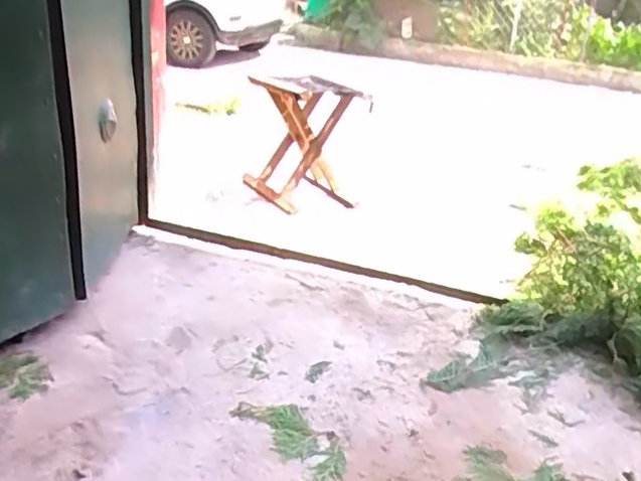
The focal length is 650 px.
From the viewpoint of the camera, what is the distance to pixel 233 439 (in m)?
1.04

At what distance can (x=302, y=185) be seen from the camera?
1.85 meters

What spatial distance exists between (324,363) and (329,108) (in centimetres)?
87.1

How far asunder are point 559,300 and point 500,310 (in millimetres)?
122

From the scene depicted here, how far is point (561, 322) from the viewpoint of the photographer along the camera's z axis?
1311mm

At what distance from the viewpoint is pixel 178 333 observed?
1.28 meters

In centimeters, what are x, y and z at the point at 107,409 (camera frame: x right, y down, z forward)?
(-35.4, 27.9, 108.2)

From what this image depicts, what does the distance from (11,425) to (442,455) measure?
0.68 meters

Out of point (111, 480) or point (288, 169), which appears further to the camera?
point (288, 169)

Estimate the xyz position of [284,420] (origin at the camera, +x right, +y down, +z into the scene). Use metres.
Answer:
(-0.061, 0.300, 1.091)

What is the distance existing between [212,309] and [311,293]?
22.2 centimetres

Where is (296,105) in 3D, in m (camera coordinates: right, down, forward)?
(-0.067, -0.378, 1.823)

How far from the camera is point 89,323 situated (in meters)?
1.27

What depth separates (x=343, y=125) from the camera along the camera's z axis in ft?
6.04

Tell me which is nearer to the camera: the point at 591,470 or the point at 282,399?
the point at 591,470

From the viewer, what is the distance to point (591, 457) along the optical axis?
3.432 feet

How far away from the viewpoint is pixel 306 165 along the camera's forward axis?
1.85 m

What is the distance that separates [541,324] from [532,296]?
0.10 m

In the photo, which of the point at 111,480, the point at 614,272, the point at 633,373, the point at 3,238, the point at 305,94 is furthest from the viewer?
the point at 305,94

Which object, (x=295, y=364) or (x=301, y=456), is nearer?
(x=301, y=456)

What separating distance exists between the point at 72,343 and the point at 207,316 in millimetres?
255

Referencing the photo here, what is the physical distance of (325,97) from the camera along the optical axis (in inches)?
72.02

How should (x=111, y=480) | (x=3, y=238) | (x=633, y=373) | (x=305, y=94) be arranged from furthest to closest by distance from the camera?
(x=305, y=94)
(x=633, y=373)
(x=3, y=238)
(x=111, y=480)
